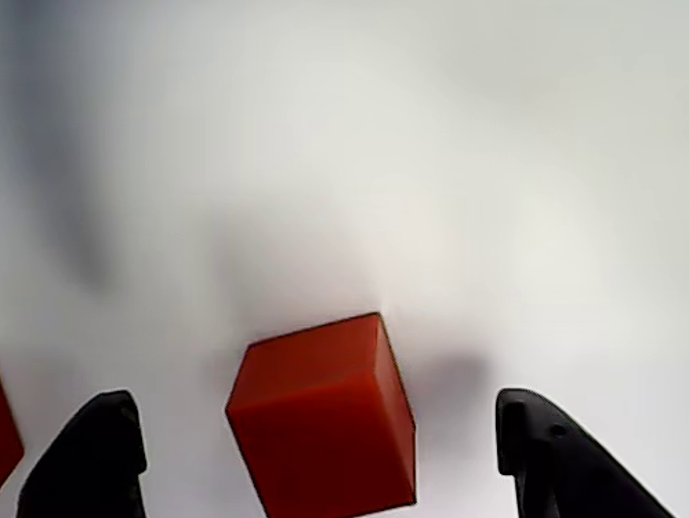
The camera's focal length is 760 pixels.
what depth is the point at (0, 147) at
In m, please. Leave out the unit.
0.106
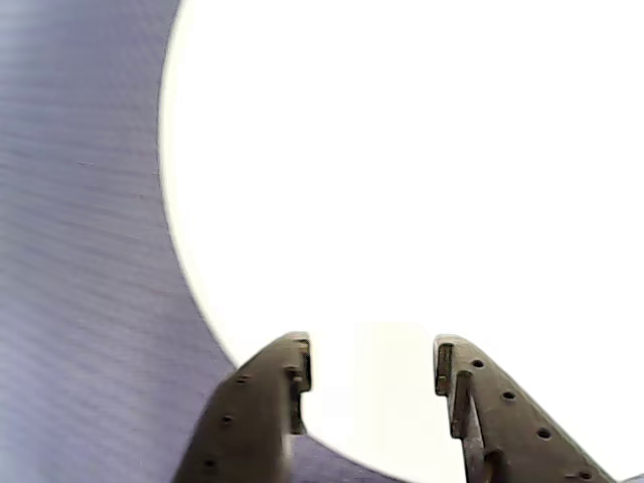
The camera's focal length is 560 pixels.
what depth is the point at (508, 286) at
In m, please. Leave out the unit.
0.189
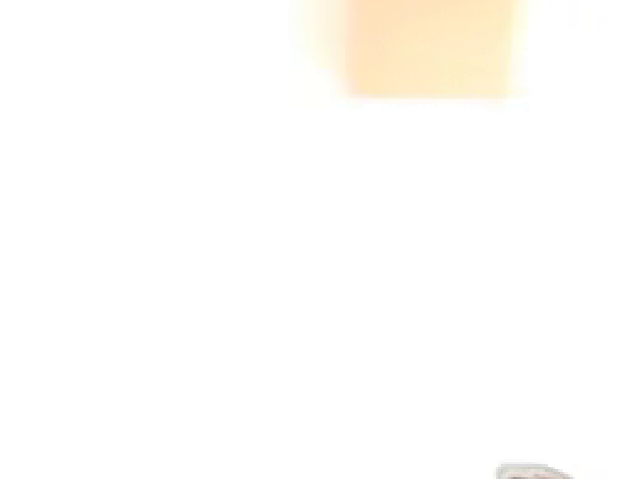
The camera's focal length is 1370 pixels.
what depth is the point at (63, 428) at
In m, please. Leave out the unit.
0.152
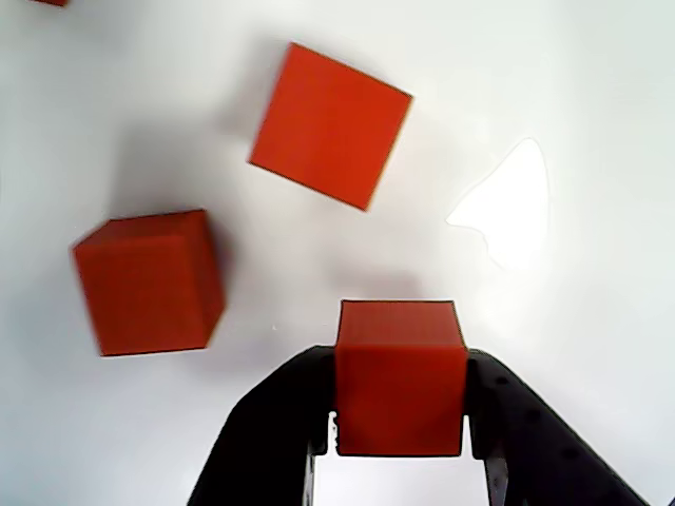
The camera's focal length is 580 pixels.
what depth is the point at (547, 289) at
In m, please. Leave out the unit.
0.119
